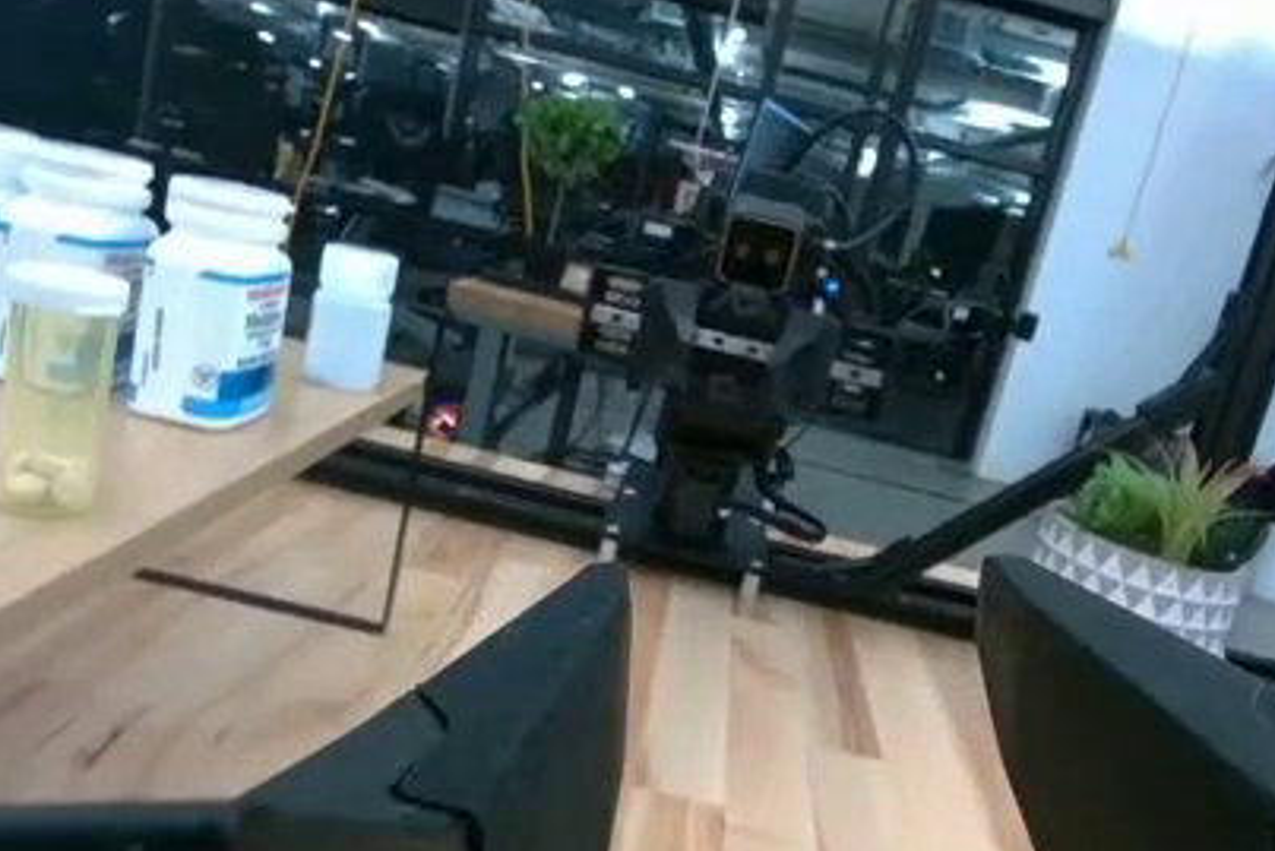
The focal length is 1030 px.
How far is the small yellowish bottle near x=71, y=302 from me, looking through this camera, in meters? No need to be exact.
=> Maybe 0.25 meters.
